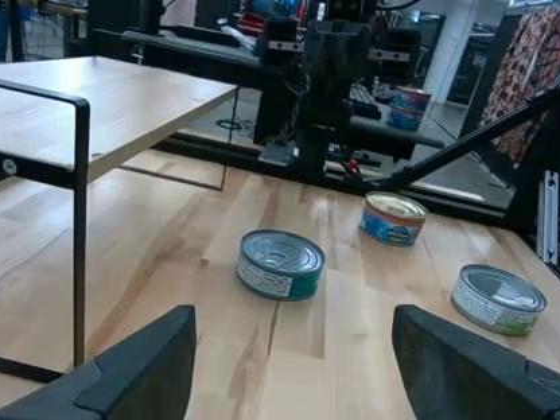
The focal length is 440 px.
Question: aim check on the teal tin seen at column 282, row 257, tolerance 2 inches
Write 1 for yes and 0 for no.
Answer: 0

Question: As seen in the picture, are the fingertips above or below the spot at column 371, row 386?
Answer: above

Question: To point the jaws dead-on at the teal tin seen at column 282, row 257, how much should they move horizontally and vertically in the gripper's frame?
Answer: right 0.5 inches and down 3.9 inches

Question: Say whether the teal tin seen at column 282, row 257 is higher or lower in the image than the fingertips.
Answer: higher

